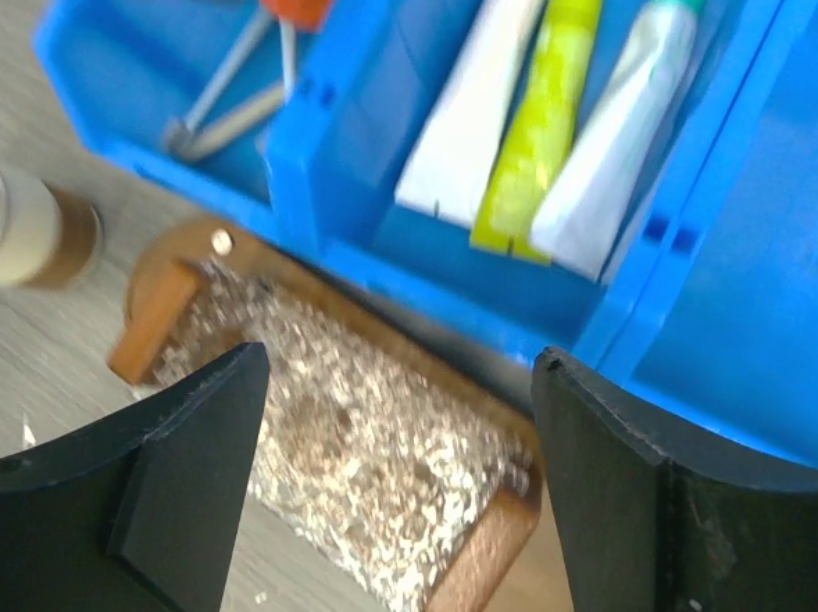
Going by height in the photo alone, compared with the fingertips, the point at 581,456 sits lower.
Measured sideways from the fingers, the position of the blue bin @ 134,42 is 6.0 inches left.
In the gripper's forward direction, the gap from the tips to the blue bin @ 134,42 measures 9.6 inches.
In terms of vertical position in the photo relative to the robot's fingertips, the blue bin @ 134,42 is further up.
